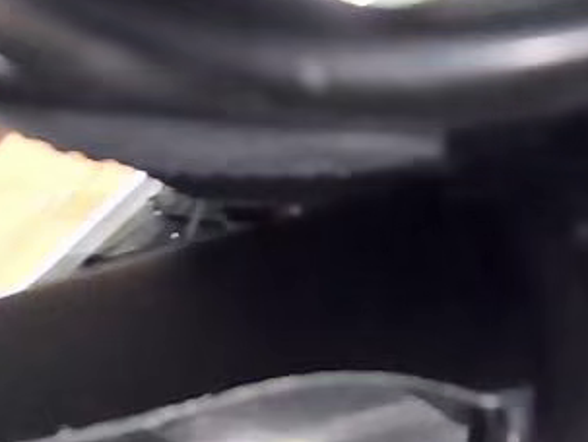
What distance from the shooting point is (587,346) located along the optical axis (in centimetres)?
5.6

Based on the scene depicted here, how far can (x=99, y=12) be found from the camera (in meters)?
0.05

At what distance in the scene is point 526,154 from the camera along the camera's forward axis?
0.176ft

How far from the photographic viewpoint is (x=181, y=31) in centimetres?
5.1

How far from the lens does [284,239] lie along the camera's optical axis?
0.08m

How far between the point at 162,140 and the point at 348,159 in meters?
0.02

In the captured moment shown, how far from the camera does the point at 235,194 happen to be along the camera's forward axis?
0.235 ft

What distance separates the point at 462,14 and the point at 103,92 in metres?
0.03

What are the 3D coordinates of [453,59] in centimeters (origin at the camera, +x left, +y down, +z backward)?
(-1.3, -1.3, -4.8)

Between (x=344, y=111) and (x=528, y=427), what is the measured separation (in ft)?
0.15

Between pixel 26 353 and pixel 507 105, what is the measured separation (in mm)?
73

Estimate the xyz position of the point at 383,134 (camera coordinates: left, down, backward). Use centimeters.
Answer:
(-0.8, -0.8, -5.4)

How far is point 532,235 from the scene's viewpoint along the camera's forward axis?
0.213 ft

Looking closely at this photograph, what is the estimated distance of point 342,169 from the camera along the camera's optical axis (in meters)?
0.06

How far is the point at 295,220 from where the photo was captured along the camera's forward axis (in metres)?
0.09

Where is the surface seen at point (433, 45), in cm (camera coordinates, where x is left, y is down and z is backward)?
(-1.1, -1.4, -4.8)
